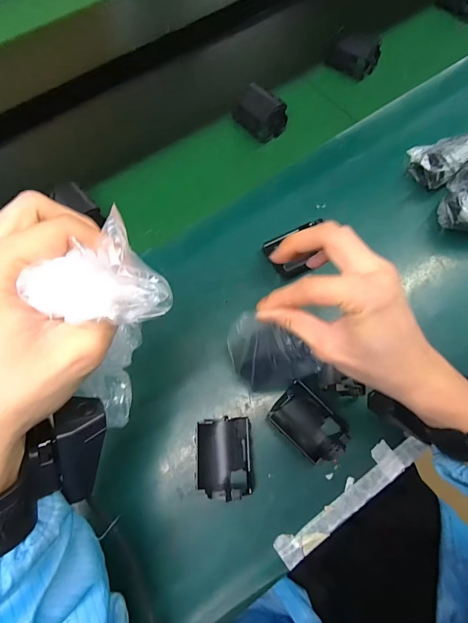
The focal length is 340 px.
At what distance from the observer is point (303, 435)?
34.3 centimetres

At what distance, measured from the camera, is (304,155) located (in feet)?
1.540

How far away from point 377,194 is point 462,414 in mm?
309

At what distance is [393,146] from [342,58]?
0.180 meters

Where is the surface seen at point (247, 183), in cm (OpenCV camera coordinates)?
(1.8, -17.0, 45.6)

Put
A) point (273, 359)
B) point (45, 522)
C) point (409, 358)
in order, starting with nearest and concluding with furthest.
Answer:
1. point (45, 522)
2. point (409, 358)
3. point (273, 359)

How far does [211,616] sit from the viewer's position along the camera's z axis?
0.311 meters

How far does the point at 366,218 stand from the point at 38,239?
1.299 ft

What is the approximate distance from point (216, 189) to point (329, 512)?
39.3cm

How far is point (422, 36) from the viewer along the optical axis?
571mm

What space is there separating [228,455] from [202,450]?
0.100 ft

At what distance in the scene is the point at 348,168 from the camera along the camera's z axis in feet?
1.509

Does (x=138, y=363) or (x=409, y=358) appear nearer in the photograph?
(x=409, y=358)

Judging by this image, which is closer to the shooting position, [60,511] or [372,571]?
[60,511]

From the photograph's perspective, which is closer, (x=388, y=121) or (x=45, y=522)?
(x=45, y=522)

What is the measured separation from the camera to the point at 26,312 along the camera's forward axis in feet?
0.516

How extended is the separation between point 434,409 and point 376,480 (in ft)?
0.443

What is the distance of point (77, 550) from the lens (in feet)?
0.781

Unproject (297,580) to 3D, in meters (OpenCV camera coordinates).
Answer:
(0.075, 0.318, 0.406)

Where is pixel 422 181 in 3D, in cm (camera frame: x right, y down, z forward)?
(24.4, -16.8, 44.4)

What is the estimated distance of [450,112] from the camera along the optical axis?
496mm

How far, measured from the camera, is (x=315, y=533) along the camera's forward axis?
32.7 centimetres

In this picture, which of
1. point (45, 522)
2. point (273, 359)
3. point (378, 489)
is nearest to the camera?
point (45, 522)
